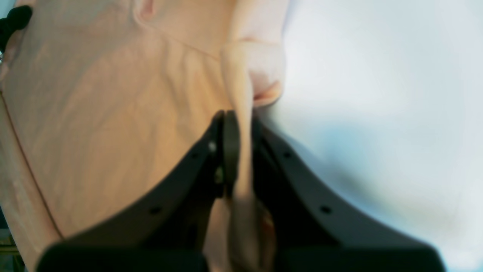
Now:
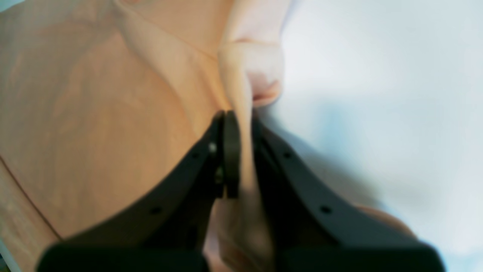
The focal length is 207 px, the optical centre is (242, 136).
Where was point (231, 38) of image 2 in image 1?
moved
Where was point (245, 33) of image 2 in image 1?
moved
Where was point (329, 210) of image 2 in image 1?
on the gripper
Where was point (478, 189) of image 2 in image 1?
out of view
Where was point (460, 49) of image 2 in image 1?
out of view
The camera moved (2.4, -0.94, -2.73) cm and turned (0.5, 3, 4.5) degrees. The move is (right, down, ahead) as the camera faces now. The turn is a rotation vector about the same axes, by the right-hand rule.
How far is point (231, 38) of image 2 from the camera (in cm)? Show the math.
In image 1: it moved, so can't triangulate
Depth: about 11.9 cm
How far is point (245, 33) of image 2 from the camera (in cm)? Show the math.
In image 1: it moved, so can't triangulate
Depth: about 11.9 cm
